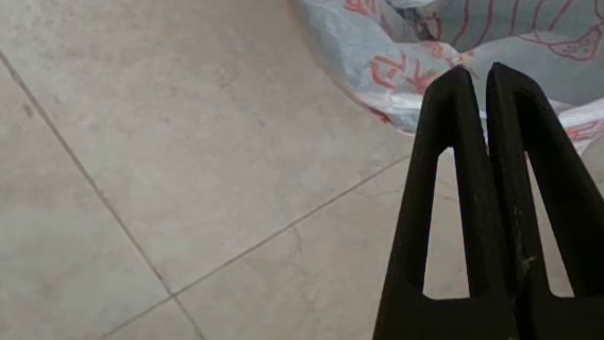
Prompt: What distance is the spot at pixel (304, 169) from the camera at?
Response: about 0.621 m

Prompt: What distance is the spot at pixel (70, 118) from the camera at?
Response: about 0.570 m

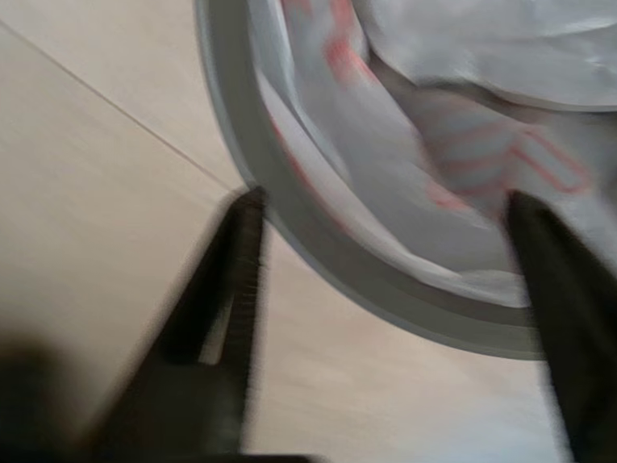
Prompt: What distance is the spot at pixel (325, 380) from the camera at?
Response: about 0.573 m

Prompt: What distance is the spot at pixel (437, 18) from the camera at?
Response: about 0.223 m

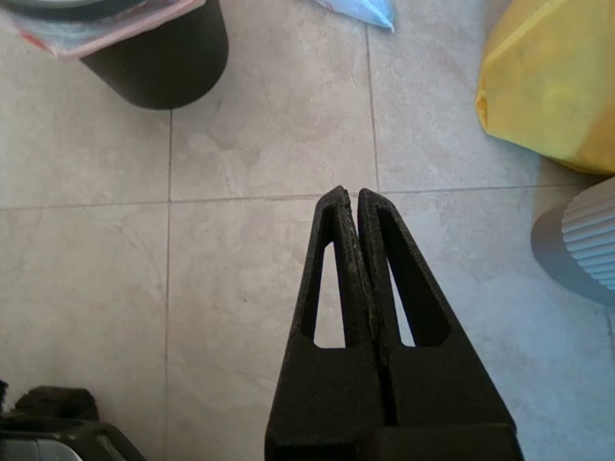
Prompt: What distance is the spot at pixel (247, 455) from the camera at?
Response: about 0.609 m

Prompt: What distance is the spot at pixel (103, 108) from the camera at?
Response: about 0.710 m

